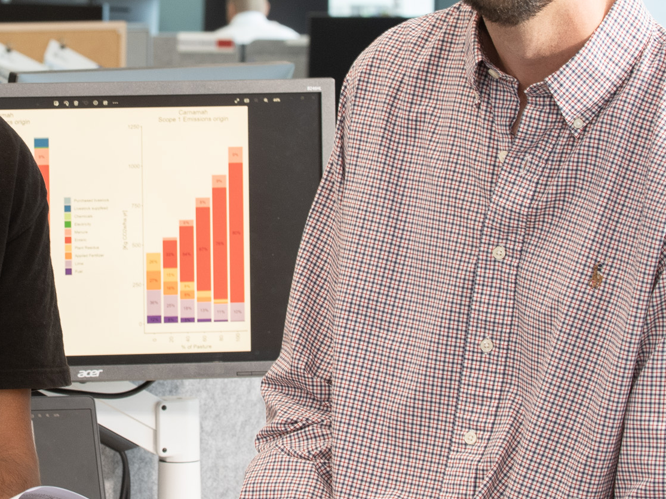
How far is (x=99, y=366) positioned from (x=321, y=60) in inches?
145

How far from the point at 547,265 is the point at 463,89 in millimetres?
196

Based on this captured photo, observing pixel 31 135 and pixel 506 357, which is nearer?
pixel 506 357

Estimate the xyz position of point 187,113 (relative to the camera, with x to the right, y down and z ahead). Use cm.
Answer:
(-17, -16, 172)

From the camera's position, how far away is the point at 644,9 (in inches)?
52.5

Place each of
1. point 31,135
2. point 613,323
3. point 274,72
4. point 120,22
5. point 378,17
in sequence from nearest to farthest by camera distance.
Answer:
1. point 613,323
2. point 31,135
3. point 274,72
4. point 120,22
5. point 378,17

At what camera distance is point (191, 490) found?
1.78 metres

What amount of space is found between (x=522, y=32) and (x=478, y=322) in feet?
0.85

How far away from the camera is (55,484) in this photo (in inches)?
64.6

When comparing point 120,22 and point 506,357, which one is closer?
point 506,357

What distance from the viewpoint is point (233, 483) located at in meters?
1.90

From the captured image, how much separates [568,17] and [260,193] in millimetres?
552

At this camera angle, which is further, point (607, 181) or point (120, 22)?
point (120, 22)

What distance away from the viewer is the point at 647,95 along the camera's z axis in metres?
1.27

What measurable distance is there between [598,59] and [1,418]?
60 centimetres

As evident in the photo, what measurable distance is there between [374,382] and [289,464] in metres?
0.13

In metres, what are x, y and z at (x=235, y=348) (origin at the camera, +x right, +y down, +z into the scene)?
(-0.12, 0.12, 1.75)

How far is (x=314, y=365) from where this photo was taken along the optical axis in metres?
1.47

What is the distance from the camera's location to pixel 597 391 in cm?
125

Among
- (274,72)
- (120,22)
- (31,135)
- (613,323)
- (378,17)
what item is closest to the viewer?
(613,323)

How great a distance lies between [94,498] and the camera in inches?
66.0

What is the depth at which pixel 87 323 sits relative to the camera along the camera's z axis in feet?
5.60

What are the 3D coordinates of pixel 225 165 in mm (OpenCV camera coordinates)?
(-127, -99, 1731)
